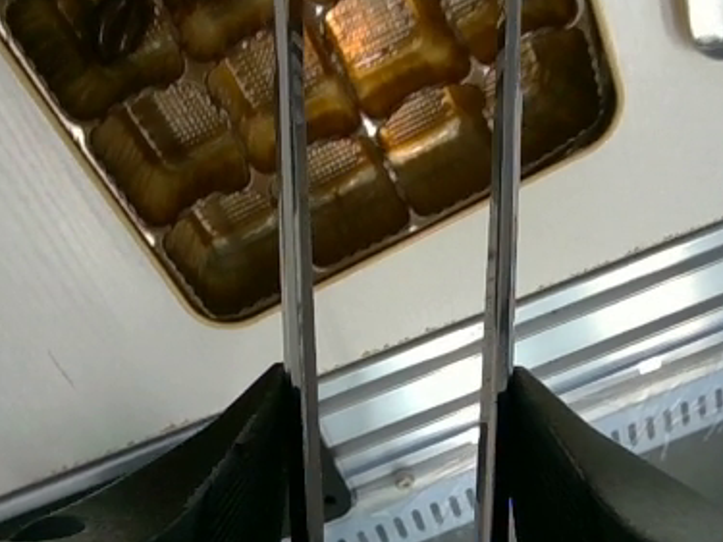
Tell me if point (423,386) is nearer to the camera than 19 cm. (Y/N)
N
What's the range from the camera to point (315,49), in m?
about 0.282 m
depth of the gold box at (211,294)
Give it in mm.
about 296 mm
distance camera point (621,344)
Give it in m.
about 0.396 m
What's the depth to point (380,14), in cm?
about 28.1 cm
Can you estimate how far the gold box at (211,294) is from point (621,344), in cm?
about 22.3 cm
